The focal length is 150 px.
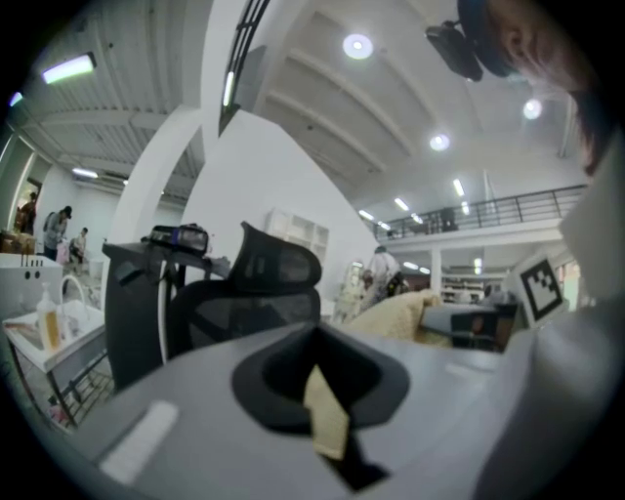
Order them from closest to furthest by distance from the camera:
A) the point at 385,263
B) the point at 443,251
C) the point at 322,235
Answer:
1. the point at 385,263
2. the point at 322,235
3. the point at 443,251

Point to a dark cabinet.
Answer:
[132, 302]

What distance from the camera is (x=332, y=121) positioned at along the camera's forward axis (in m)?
3.959

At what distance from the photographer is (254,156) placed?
202.9 centimetres

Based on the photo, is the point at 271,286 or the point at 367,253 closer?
the point at 271,286

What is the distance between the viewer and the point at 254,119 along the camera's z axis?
2039mm

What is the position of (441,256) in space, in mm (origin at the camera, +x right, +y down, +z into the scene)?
(4255, 227, 3938)

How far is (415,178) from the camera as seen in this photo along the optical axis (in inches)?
181.06

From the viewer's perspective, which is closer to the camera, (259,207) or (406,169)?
(259,207)

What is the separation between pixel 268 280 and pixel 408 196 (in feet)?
21.385

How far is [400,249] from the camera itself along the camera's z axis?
4.798m

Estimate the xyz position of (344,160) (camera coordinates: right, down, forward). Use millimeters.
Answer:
(1295, -3661, 5450)

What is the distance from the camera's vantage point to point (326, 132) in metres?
4.285

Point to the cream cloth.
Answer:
[326, 420]

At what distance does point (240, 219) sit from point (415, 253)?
5.324 m

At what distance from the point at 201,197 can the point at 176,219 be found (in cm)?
243.9

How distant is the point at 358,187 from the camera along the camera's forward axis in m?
6.381

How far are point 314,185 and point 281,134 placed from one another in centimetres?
118.0

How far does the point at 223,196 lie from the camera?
177.6 cm
